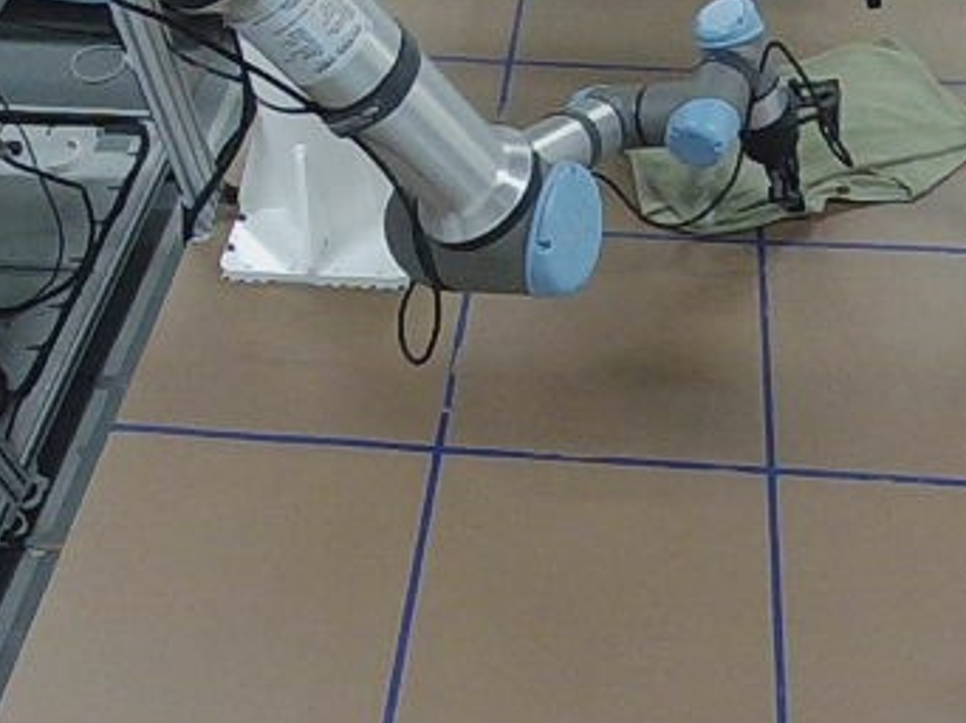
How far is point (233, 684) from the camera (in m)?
1.080
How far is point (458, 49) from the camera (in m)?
1.725
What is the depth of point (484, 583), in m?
1.151
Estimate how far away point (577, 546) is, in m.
1.175
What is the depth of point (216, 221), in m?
1.466
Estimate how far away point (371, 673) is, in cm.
108.8
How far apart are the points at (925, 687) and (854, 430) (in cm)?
33.4
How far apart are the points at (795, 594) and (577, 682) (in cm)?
26.0
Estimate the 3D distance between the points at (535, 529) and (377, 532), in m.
0.180
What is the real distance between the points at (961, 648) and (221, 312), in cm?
100.7
